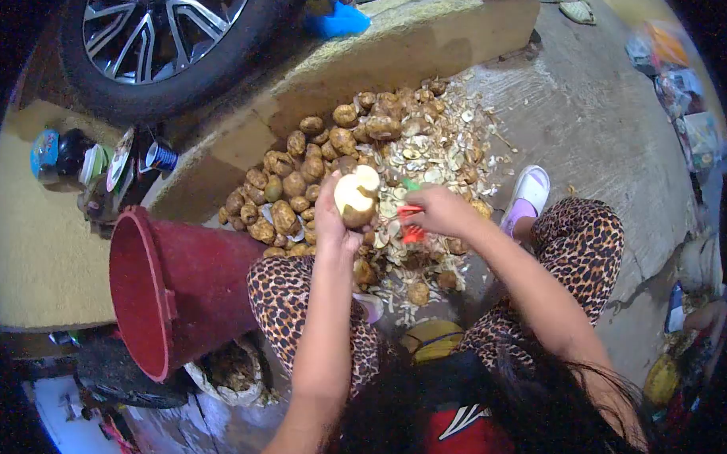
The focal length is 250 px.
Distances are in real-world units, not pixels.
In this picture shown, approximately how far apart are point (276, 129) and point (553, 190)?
89.2 centimetres

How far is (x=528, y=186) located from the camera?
0.582m

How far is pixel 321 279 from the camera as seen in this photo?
0.992 feet

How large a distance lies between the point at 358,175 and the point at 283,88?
41.4 centimetres

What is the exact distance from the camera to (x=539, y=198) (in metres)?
0.572

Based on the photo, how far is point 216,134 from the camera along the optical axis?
1.848ft

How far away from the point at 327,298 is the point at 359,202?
12.6cm

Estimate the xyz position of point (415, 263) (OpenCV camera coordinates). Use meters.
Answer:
(0.151, 0.106, 0.699)

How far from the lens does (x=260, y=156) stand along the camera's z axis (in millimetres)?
767

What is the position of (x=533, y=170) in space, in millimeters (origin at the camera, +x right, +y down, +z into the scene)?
(500, -167, 584)

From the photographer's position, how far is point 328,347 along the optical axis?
28.6cm

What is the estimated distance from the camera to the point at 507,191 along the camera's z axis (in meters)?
0.659

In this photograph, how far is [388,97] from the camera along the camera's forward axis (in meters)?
0.668

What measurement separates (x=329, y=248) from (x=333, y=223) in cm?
3.3

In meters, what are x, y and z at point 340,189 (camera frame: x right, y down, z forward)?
(-0.030, -0.047, 0.311)

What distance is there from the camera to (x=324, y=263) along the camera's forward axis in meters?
0.304
